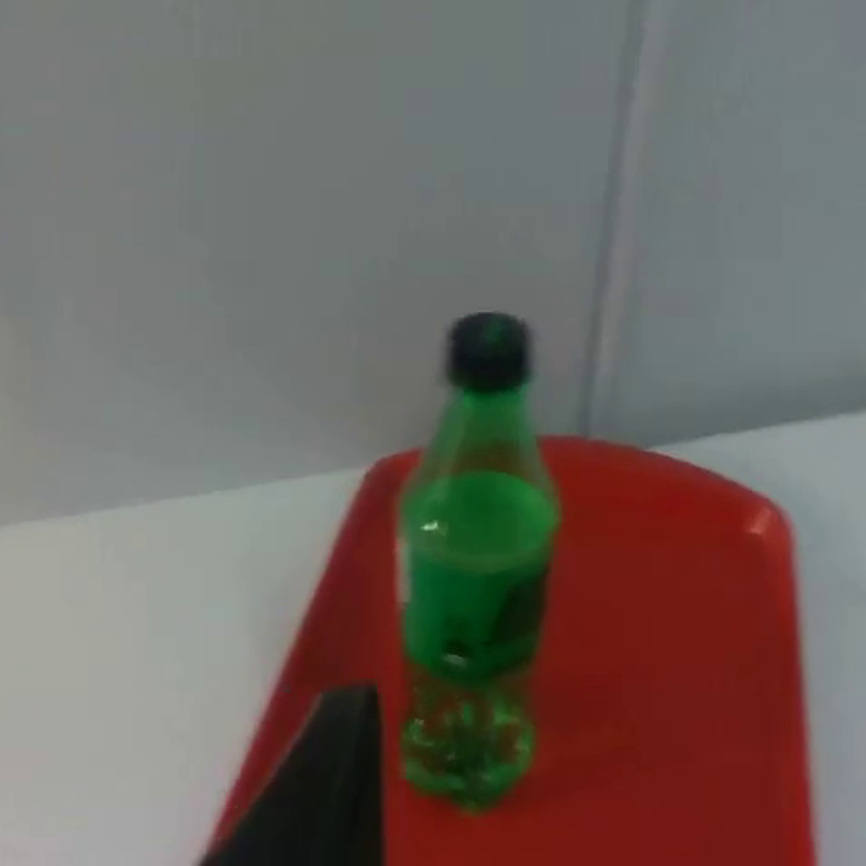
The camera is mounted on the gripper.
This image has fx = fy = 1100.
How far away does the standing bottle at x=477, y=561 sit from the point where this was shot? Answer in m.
0.409 m
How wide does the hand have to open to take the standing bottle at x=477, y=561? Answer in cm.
5.8 cm
